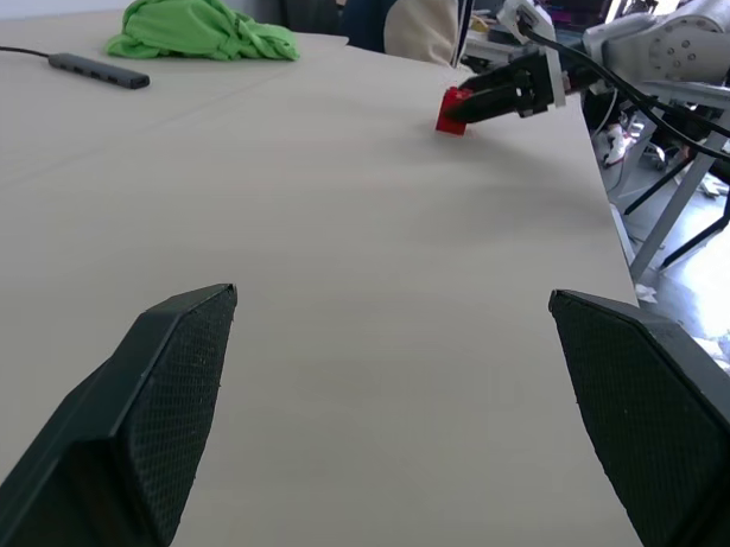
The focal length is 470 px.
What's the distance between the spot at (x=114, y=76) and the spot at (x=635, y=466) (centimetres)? It comes to 59.5 cm.
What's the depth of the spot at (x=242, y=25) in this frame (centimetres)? It's about 61.3 cm away.
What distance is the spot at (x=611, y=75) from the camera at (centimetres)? It's roughly 40.6 cm from the lens.
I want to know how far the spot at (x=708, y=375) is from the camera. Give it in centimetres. Roughly 6.4 cm from the viewpoint.
